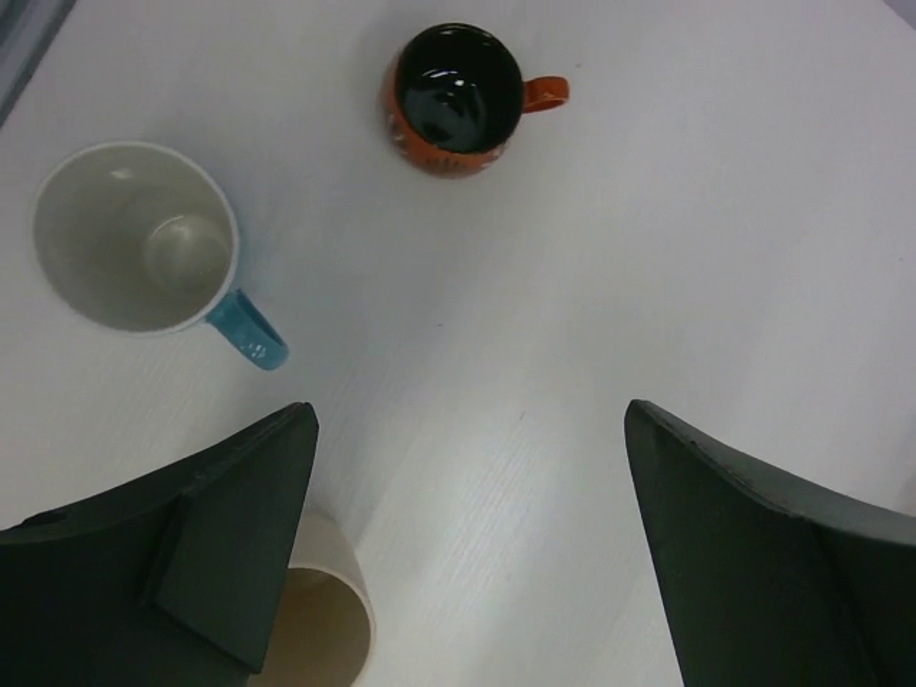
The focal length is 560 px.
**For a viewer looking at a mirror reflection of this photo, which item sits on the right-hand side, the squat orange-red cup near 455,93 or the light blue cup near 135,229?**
the light blue cup

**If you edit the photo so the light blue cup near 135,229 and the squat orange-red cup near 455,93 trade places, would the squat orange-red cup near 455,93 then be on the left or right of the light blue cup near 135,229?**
left

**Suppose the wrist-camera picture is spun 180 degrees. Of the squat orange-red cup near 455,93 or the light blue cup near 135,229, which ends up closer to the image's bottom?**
the squat orange-red cup

